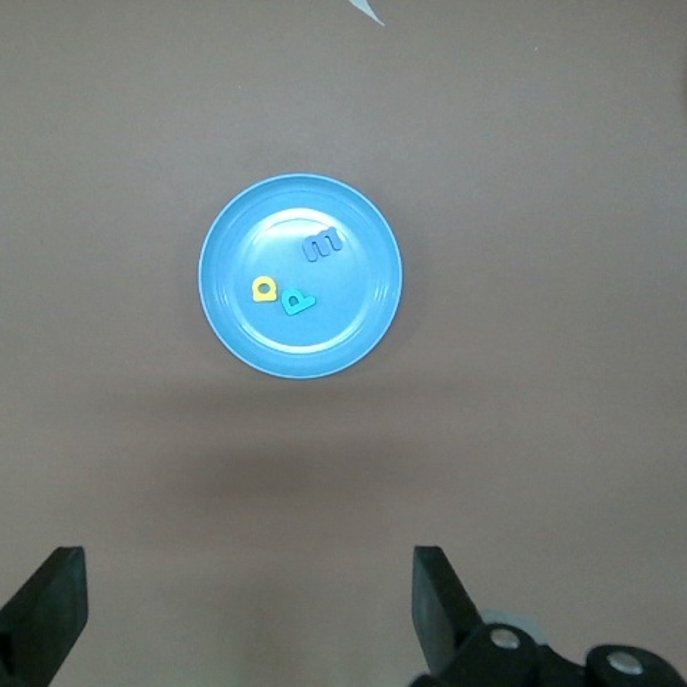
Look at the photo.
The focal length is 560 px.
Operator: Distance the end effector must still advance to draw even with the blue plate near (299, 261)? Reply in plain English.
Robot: I'd say 15.8 in.
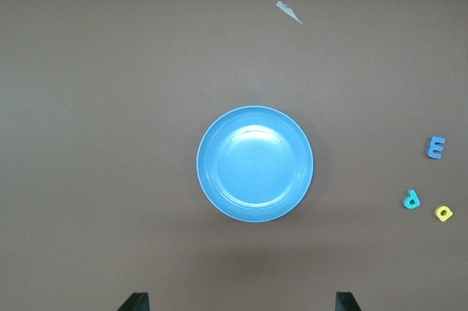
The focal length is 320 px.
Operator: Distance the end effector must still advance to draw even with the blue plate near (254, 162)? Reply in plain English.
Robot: I'd say 15.5 in.
